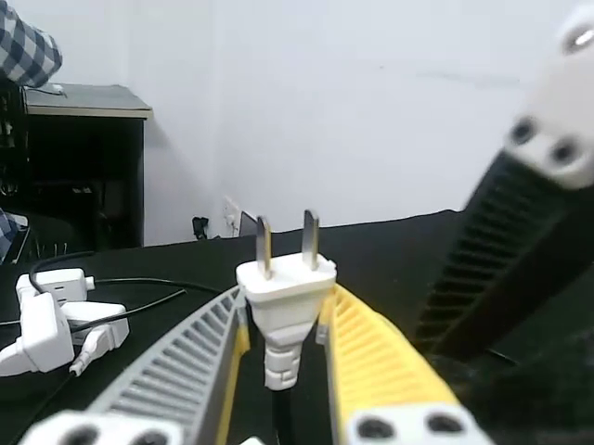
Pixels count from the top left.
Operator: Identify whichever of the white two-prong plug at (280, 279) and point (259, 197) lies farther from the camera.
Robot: Point (259, 197)
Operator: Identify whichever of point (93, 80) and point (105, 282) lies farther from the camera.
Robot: Point (93, 80)
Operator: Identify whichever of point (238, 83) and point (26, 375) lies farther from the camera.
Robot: Point (238, 83)
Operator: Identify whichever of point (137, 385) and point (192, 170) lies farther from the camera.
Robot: Point (192, 170)
